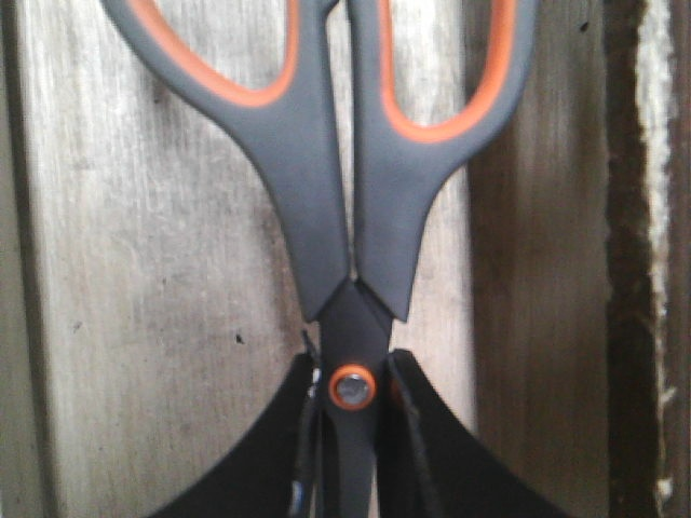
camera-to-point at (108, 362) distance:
14.5 centimeters
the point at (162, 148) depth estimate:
14.6 centimeters
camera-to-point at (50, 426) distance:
14.1 centimeters
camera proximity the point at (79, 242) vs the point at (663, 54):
The point at (663, 54)
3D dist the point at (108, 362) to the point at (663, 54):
14.6 centimeters
